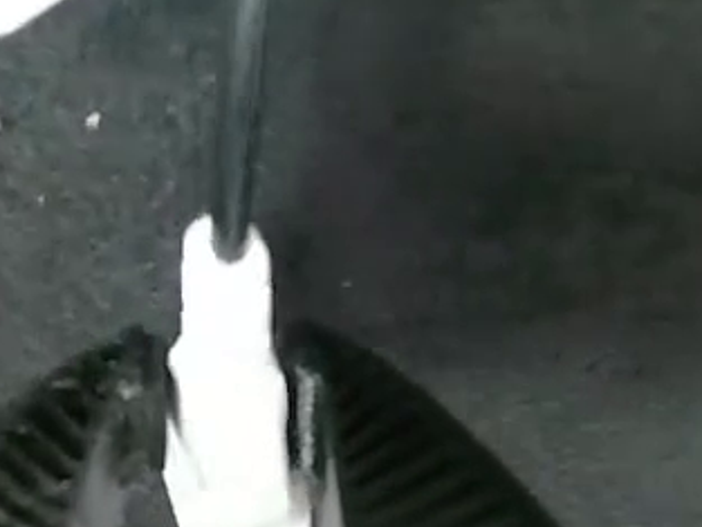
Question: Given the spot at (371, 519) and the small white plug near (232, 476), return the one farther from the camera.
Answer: The small white plug near (232, 476) is farther.

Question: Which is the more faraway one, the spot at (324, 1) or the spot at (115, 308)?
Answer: The spot at (115, 308) is further.

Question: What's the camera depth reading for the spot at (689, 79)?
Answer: The spot at (689, 79) sits about 10.7 cm away.

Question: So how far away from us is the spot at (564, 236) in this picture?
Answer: That's 12.2 cm.

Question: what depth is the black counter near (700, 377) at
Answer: 13.5 cm or so.

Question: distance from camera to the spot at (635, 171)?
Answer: It's about 11.5 cm away.

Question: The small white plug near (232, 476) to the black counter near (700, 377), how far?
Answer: Close to 6.0 cm.

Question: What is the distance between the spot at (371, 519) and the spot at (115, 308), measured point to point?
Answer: Looks like 5.3 cm.

